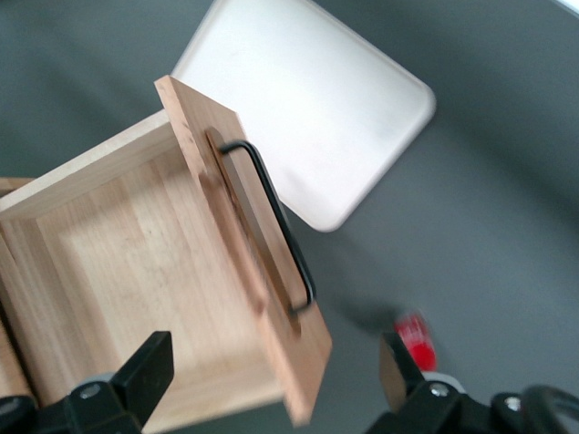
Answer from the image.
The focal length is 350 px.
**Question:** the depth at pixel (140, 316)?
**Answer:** 396 mm.

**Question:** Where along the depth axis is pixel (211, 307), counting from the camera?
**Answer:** 374 mm.

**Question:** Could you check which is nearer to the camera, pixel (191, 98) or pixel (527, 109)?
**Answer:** Pixel (191, 98).

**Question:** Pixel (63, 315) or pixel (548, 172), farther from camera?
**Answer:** Pixel (548, 172).

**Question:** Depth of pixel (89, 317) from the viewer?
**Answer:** 413 mm.

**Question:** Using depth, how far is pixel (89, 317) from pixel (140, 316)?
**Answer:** 70 mm.

